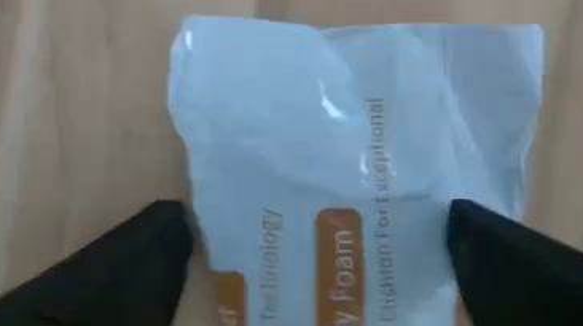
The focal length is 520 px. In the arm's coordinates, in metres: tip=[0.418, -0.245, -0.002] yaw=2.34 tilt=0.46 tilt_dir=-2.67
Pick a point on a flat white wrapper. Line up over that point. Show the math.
Flat white wrapper: pixel (357, 212)
Where the gripper would land: (321, 227)
Gap right in the picture ≈ 0.003 m
Gap up in the picture ≈ 0.004 m
Picture right, in the arm's axes = (cos(yaw), sin(yaw)) = (cos(2.34), sin(2.34)) = (-0.696, 0.718)
Picture up, in the arm's axes = (-sin(yaw), cos(yaw)) = (-0.718, -0.696)
Move = gap right × picture right + gap up × picture up = 0.003 × (-0.696, 0.718) + 0.004 × (-0.718, -0.696) = (-0.005, -0.001) m
Goal = tip + move = (0.418, -0.245) + (-0.005, -0.001) = (0.413, -0.246) m
Length of the move = √((-0.005)² + (-0.001)²) = 0.005 m
Lined up before the move (within 0.02 m)? 0.005 < 0.02, so yes
